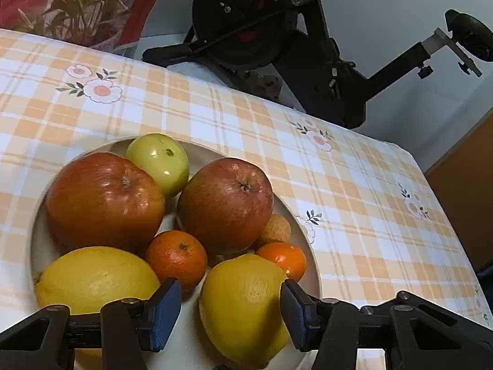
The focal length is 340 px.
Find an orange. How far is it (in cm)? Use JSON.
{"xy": [290, 258], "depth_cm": 22.8}
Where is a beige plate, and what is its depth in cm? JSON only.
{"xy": [189, 356], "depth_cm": 18.9}
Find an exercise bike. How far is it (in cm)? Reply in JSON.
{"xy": [249, 3], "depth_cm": 110.6}
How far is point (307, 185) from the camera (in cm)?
34.9
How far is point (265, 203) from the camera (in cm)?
22.0
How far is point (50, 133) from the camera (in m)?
0.241
